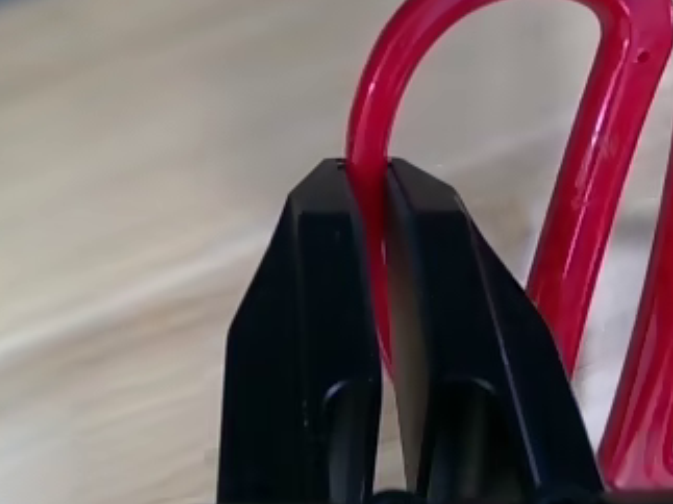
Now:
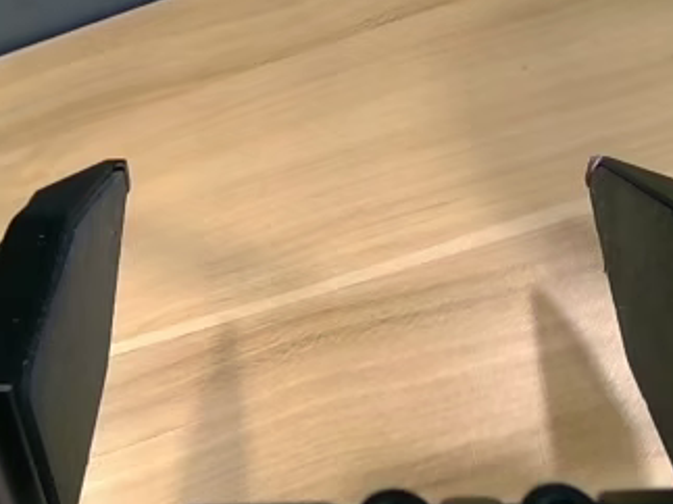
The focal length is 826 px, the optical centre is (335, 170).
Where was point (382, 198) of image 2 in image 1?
[161, 211]
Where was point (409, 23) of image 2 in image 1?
[181, 42]
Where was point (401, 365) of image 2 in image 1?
[185, 368]
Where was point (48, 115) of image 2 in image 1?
out of view
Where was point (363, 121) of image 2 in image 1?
[140, 139]
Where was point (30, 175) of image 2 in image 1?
out of view
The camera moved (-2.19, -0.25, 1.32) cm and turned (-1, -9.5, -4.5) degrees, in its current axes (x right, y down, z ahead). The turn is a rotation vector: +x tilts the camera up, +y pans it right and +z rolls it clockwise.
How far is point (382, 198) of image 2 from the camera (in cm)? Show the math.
Same point in image 1: (161, 211)
Lens distortion: small
Corrected for the turn = (161, 211) rotated by (1, 9.5, 4.5) degrees = (298, 188)
Parallax in x = 298 - 382 = -84 px
Pixels from centre = 298 - 335 = -37 px
Depth = (focal length * move right - pixels from centre * move ahead) / parallax = (826 * (-2.19) - (-37) * 1.32) / (-84) = (-1808.94 - (-48.84)) / (-84) = -1760.1 / (-84) = 21.0 cm
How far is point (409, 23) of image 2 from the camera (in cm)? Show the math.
Same point in image 1: (181, 42)
Lens distortion: small
Corrected for the turn = (181, 42) rotated by (1, 9.5, 4.5) degrees = (330, 23)
Parallax in x = 330 - 409 = -79 px
Pixels from centre = 330 - 335 = -5 px
Depth = (focal length * move right - pixels from centre * move ahead) / parallax = (826 * (-2.19) - (-5) * 1.32) / (-79) = (-1808.94 - (-6.6)) / (-79) = -1802.34 / (-79) = 22.8 cm
